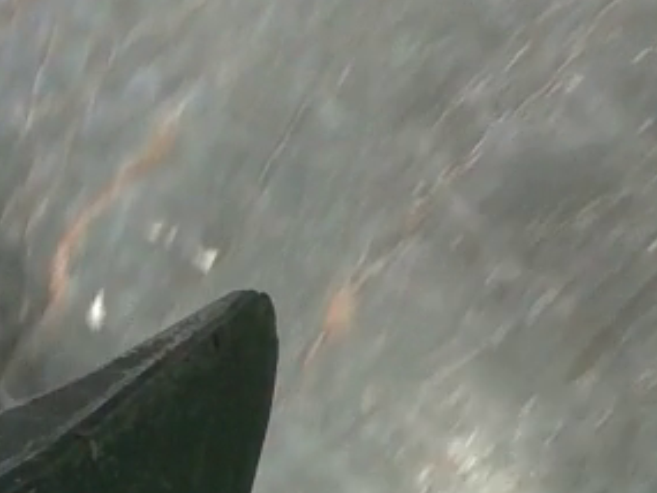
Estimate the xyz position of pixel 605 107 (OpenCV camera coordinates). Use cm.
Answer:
(10.9, -5.5, 38.3)

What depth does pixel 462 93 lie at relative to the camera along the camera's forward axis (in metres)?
0.397

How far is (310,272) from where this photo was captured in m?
0.408

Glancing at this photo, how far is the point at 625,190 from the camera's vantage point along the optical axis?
37.9 cm

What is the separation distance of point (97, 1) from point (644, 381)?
270 millimetres

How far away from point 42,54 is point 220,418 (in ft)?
1.109

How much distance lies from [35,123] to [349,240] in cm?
13.7

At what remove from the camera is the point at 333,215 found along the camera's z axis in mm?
407

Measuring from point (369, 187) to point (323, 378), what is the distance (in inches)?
3.02

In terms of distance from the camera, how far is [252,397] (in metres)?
0.146

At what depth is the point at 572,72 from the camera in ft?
1.269

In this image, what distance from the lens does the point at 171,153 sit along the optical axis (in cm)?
42.4

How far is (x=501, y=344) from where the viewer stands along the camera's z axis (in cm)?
38.8

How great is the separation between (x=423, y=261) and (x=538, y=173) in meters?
0.057

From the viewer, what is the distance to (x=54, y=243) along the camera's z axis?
433 mm

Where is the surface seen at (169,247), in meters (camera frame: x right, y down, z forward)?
(-0.060, 0.000, 0.422)

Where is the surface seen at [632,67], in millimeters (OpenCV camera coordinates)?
(120, -71, 381)

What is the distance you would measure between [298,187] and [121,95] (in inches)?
3.25
